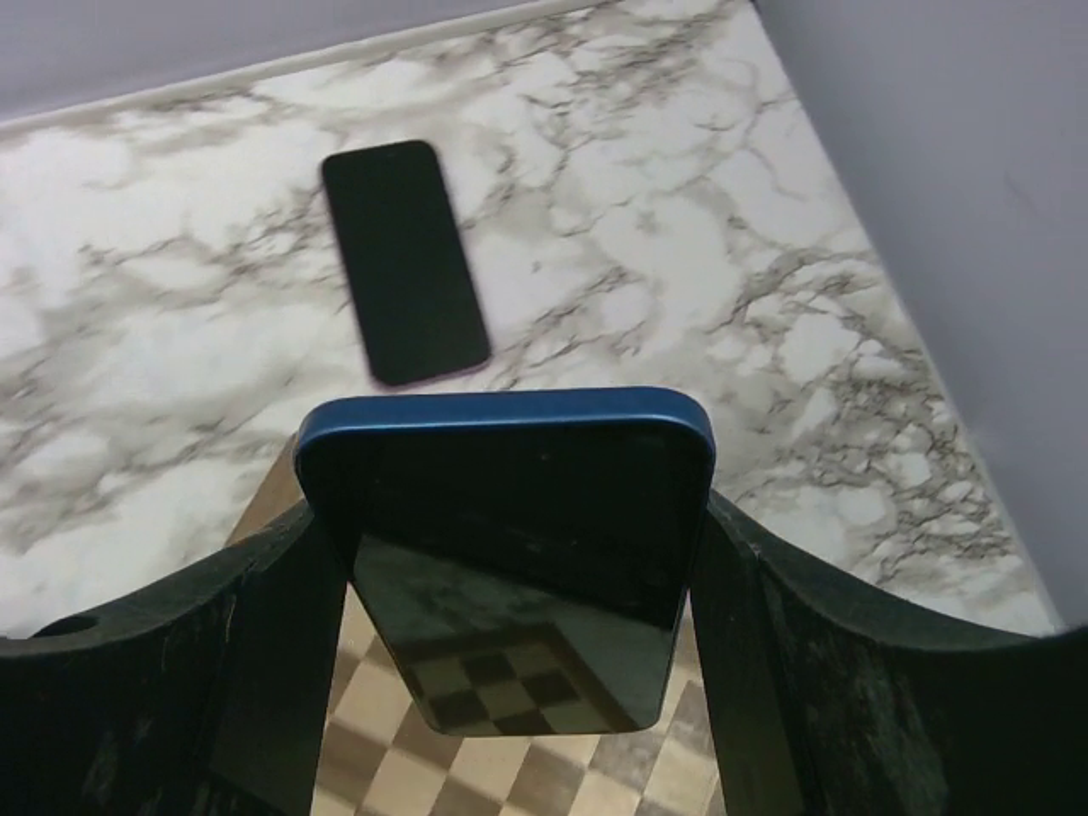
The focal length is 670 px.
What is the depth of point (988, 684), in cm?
4.4
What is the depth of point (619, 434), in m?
0.109
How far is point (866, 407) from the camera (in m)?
0.420
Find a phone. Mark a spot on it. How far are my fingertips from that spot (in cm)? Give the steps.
Where the fingertips would meet: pixel (521, 500), depth ≈ 14.9 cm
Phone: pixel (410, 279), depth ≈ 38.3 cm
Forward = object depth - fingertip depth = 38.3 - 14.9 = 23.4 cm
Right of the fingertips ≈ -7.3 cm
Down from the fingertips ≈ -9.5 cm
Straight-line distance = sqrt(forward^2 + right^2 + down^2) = sqrt(23.4^2 + (-7.3)^2 + (-9.5)^2) = 26.3 cm
